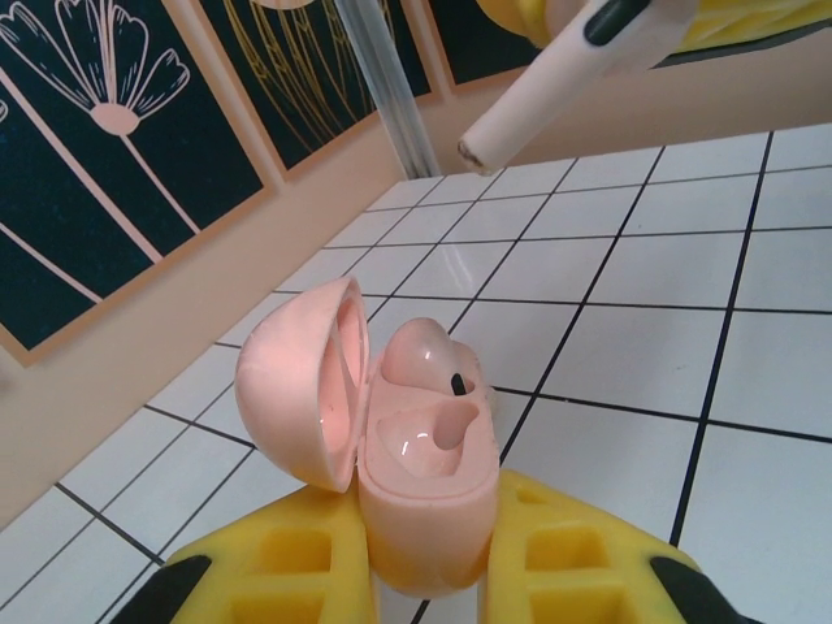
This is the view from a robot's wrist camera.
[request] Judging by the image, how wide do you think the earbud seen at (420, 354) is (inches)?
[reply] 0.5 in
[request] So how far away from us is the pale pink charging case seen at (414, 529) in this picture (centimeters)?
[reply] 6.6 cm
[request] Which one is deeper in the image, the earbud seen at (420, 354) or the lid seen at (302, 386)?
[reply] the earbud
